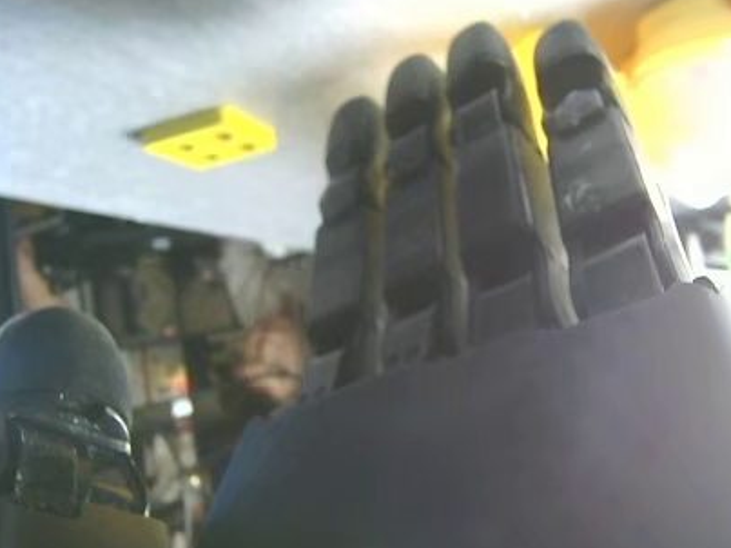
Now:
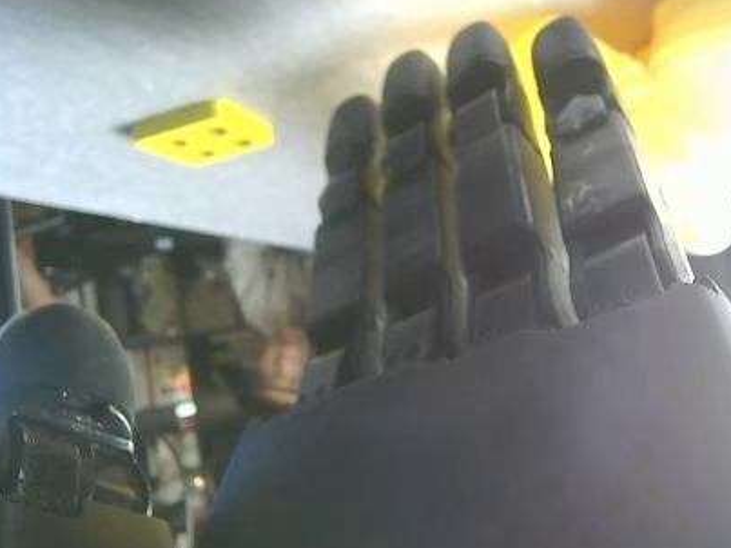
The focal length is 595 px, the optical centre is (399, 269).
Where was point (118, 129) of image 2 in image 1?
[129, 134]
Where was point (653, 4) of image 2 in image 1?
[637, 19]
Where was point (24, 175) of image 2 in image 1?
[36, 176]
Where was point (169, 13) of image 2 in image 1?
[182, 28]
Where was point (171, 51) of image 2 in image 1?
[182, 62]
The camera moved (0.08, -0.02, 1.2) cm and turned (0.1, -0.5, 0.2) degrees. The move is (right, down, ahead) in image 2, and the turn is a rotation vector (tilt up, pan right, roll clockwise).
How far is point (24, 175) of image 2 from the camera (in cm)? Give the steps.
Match in image 1: (36, 176)
Lens distortion: small
With the camera's turn undone = (36, 176) rotated by (-0.1, 0.5, -0.2) degrees = (43, 179)
Shift in x = 43 - 24 = 19 px
Pixels from centre = 43 - 399 = -356 px
Depth = (focal length * move right - pixels from centre * move ahead) / shift = (595 * 0.08 - (-356) * 1.2) / 19 = (47.6 - (-427.2)) / 19 = 474.8 / 19 = 25.0 cm
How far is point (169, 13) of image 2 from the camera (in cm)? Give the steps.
Match in image 1: (182, 28)
Lens distortion: small
With the camera's turn undone = (182, 28) rotated by (-0.1, 0.5, -0.2) degrees = (187, 31)
Shift in x = 187 - 169 = 18 px
Pixels from centre = 187 - 399 = -212 px
Depth = (focal length * move right - pixels from centre * move ahead) / shift = (595 * 0.08 - (-212) * 1.2) / 18 = (47.6 - (-254.4)) / 18 = 302 / 18 = 16.8 cm
